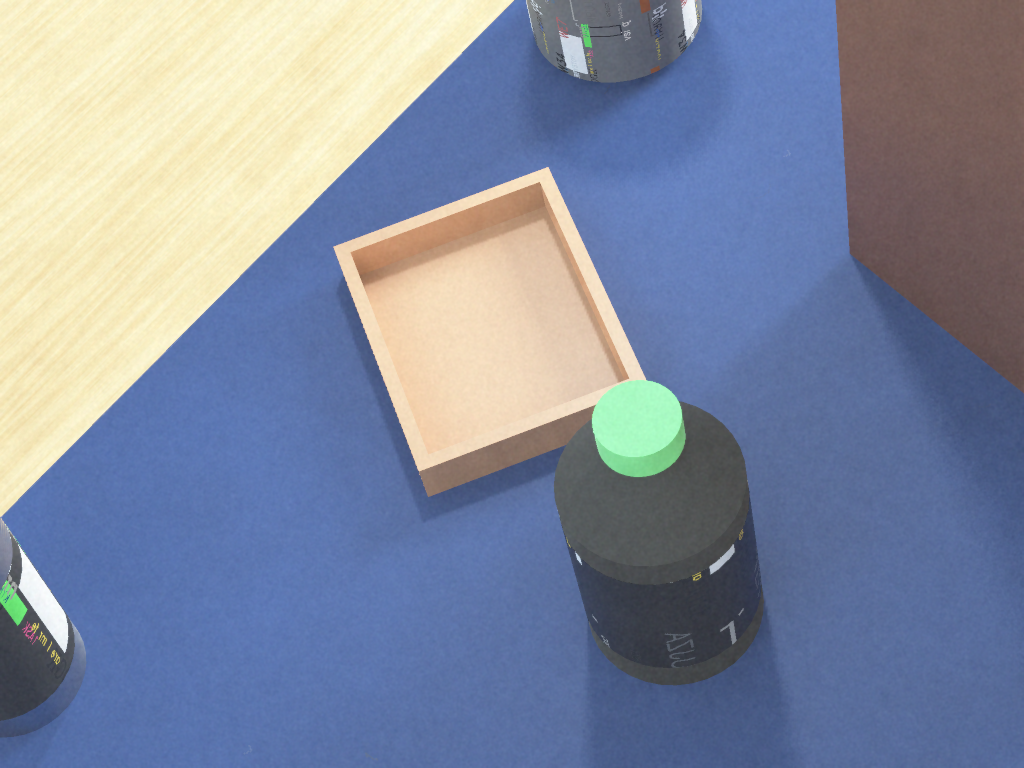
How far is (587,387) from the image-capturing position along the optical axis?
95.2cm

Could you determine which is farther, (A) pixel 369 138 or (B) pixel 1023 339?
(A) pixel 369 138

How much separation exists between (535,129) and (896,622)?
28.4 cm

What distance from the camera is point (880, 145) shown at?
88.7 cm

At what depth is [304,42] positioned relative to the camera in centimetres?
221.5

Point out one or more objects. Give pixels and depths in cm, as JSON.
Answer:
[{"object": "bottle", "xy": [661, 535], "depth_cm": 79.7}]

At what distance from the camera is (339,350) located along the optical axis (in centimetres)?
98.5

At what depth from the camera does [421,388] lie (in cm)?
96.4

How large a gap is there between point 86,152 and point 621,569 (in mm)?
1468

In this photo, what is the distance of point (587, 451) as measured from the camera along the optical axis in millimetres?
808

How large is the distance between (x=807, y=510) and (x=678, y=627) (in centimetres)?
9.7

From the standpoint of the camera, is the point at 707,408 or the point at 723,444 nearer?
the point at 723,444

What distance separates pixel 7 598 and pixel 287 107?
136.8 centimetres

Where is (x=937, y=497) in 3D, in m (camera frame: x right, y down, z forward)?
(0.163, 0.043, 0.905)

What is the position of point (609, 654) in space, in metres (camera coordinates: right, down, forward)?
(0.036, 0.101, 0.883)

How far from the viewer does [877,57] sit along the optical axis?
0.844 metres

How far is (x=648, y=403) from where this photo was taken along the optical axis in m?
0.787

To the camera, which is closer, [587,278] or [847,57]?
[847,57]
